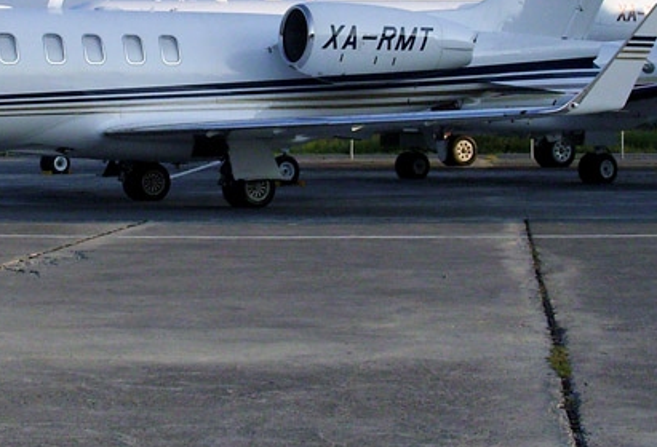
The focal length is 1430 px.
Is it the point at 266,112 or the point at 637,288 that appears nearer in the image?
the point at 637,288

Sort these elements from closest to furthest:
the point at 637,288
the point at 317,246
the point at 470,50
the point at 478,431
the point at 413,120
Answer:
the point at 478,431 → the point at 637,288 → the point at 317,246 → the point at 413,120 → the point at 470,50

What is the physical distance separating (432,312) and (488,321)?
0.49m

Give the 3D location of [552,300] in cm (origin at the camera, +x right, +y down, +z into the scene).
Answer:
(150, 51, 986)

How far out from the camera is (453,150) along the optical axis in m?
32.6

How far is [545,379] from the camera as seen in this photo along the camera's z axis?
7.10 m

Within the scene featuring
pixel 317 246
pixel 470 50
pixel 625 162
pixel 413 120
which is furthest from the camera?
pixel 625 162

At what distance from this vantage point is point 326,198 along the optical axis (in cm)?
2136

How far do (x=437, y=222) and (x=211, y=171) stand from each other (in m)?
15.2

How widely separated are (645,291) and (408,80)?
1047 cm

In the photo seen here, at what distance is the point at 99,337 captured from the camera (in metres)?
8.17

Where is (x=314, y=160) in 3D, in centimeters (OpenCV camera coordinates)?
(-40, -176, 3986)

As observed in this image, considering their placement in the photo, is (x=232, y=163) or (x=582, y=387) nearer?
(x=582, y=387)

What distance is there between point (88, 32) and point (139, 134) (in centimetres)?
157

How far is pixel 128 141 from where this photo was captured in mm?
18840

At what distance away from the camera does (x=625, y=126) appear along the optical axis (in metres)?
27.4

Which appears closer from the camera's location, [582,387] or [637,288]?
[582,387]

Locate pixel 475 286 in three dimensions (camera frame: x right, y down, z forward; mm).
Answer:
(1063, 451, 10594)

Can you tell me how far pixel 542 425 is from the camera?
6.08 metres

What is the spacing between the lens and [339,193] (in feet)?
74.8

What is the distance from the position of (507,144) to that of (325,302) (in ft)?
123

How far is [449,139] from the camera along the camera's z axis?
106 ft

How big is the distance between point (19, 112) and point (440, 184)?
10079 millimetres
